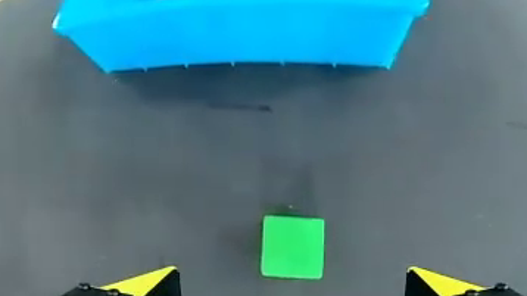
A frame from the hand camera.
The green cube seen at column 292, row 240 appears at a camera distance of 14 cm.
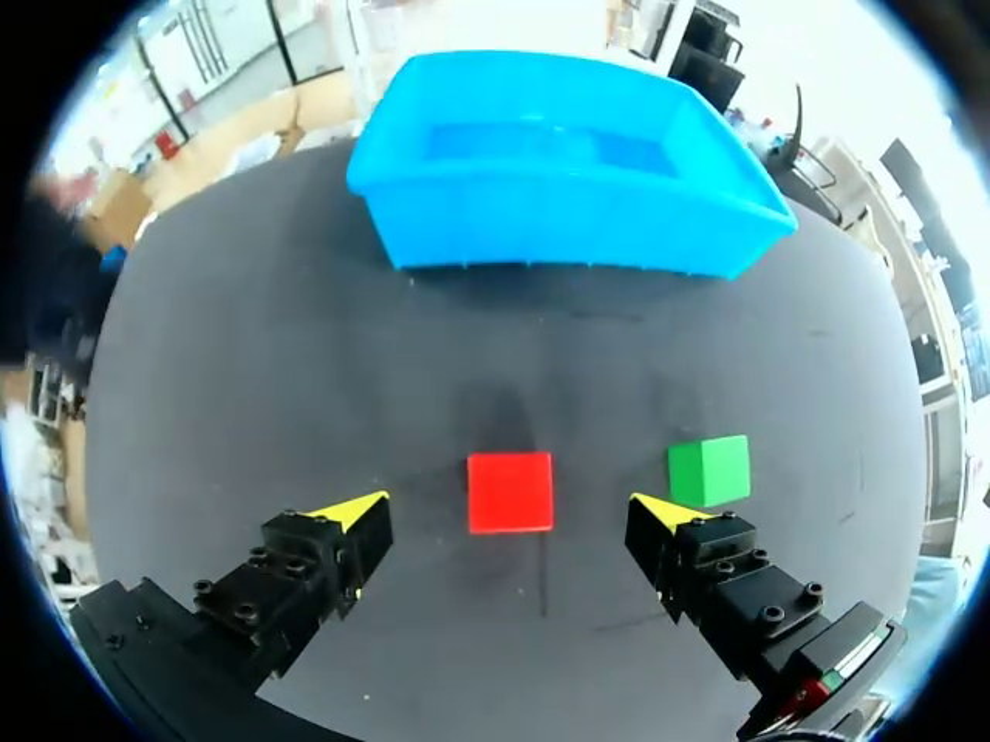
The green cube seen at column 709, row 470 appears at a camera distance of 12 cm.
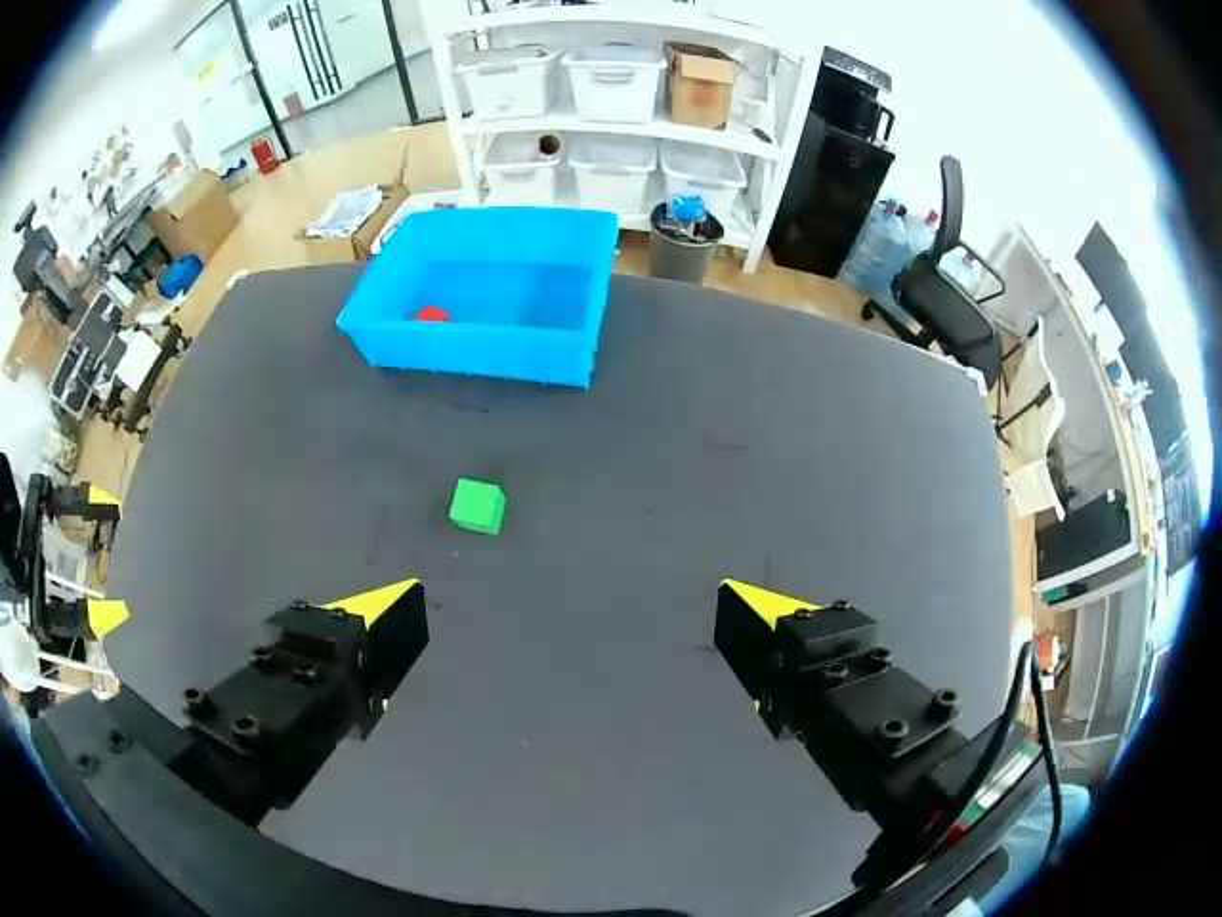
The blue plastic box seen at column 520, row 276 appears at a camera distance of 39 cm.
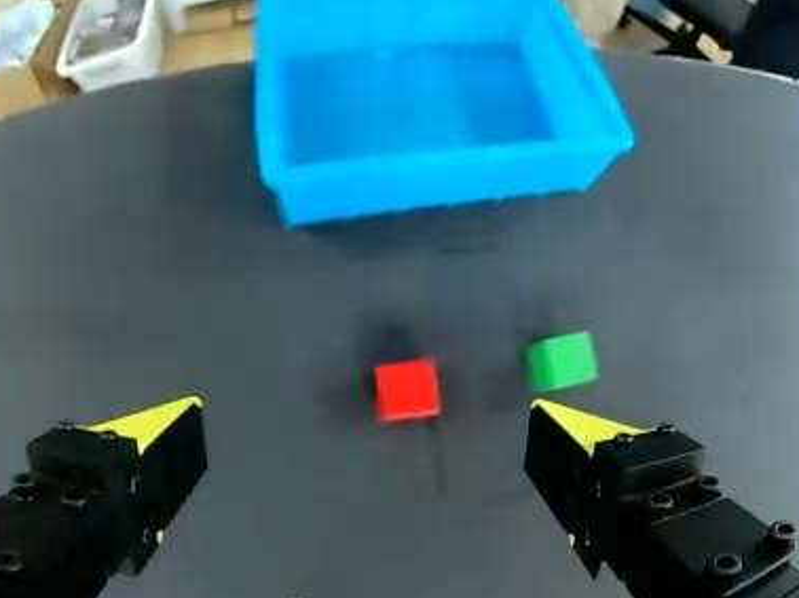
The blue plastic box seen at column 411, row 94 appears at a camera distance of 33 cm.
